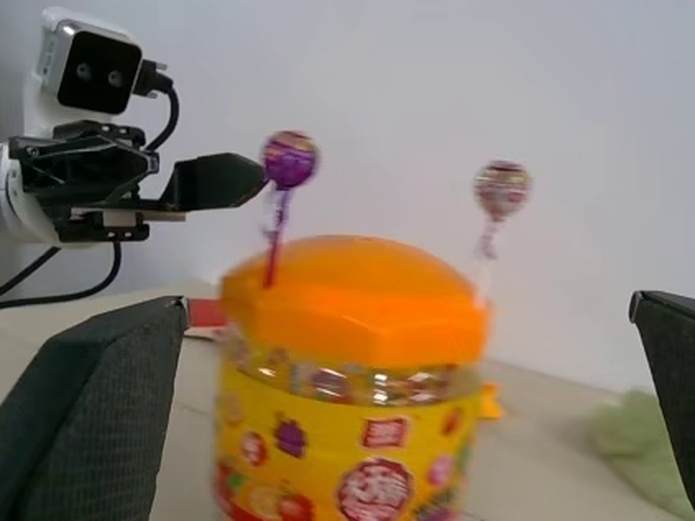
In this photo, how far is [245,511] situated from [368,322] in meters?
0.107

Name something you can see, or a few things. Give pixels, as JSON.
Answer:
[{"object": "pinkish lollipop", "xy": [501, 189]}]

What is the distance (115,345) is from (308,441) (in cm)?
20.4

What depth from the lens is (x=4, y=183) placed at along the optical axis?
35.4 cm

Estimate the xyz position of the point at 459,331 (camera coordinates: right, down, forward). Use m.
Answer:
(0.046, 0.029, 0.267)

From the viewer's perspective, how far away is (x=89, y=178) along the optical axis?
293 millimetres

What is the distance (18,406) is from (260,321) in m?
0.214

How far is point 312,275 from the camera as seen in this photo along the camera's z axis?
282 millimetres

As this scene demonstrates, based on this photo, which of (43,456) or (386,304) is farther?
(386,304)

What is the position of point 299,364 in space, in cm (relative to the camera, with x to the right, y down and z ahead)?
(-2.0, 4.3, 27.0)

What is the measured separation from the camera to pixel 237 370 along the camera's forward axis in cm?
29.3

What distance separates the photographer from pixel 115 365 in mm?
75

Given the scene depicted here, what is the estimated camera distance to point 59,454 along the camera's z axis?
0.062 metres

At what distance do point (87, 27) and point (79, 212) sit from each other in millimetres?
95

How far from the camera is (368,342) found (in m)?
0.259

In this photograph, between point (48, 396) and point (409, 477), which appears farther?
point (409, 477)

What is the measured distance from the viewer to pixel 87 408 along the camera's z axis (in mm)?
68

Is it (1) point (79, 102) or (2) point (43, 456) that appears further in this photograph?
(1) point (79, 102)
